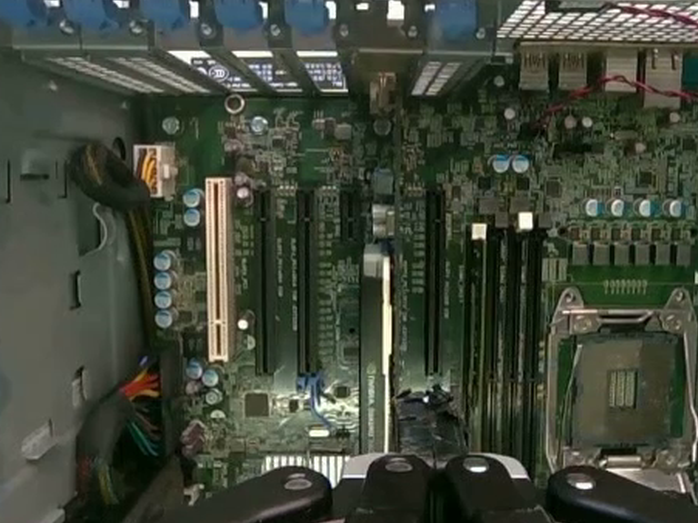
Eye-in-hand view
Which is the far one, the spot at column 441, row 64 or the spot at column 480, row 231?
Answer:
the spot at column 480, row 231
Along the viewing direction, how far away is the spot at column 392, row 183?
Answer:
0.228 m
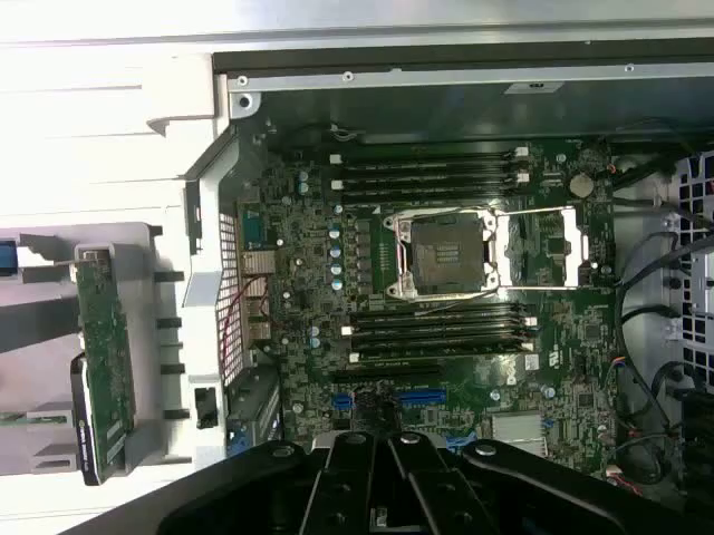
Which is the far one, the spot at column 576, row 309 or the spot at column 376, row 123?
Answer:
the spot at column 576, row 309
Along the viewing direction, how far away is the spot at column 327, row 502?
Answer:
0.078 m
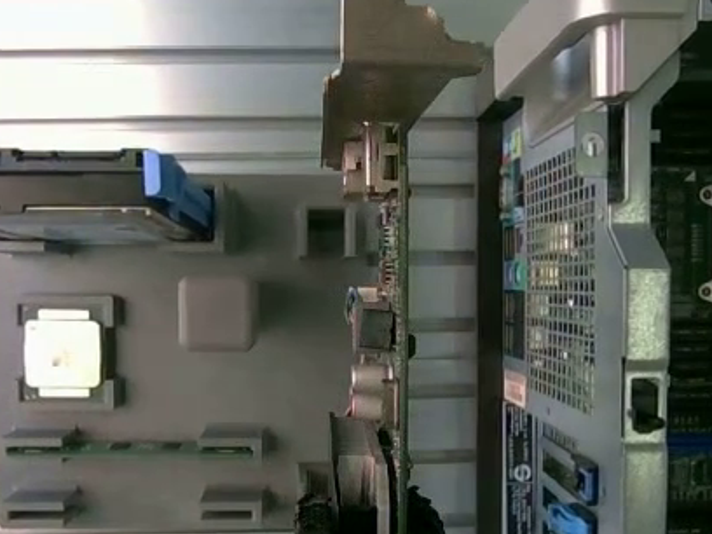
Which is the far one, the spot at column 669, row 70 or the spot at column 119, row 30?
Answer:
the spot at column 119, row 30
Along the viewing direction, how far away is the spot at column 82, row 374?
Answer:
0.377 m
